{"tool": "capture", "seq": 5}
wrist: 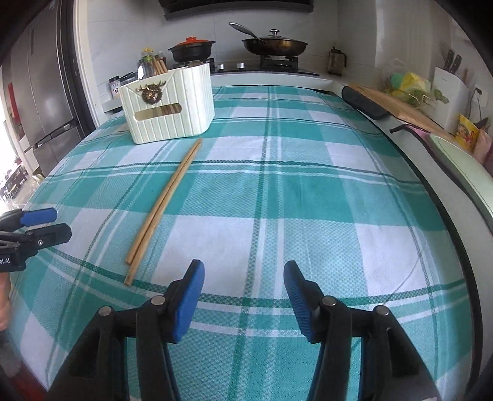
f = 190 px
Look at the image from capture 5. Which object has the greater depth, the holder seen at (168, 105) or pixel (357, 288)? The holder seen at (168, 105).
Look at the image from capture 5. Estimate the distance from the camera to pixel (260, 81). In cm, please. 55.7 cm.
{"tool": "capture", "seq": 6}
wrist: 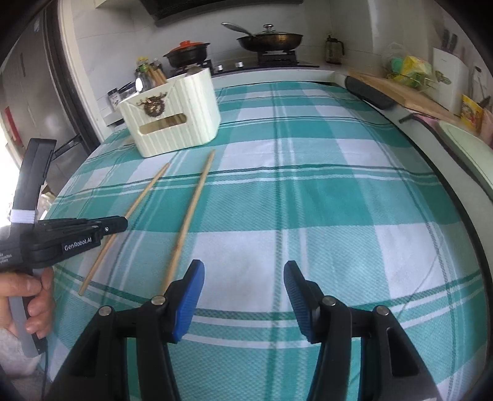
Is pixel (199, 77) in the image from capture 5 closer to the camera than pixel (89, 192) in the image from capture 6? Yes.
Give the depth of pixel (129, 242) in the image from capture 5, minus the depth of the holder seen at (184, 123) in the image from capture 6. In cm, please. -11.0 cm.
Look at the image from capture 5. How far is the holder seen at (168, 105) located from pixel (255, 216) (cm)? 23.8 cm.
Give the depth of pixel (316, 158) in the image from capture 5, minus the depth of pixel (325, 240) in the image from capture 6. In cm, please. 8.6 cm.
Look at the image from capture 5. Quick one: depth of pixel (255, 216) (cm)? 17.5 cm.
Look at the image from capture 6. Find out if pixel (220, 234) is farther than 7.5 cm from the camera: Yes.
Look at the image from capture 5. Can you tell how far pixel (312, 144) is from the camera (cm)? 26.8 cm.
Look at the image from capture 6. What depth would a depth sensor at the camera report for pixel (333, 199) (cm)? 18.2 cm.
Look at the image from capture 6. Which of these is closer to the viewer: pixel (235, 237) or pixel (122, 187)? Pixel (235, 237).
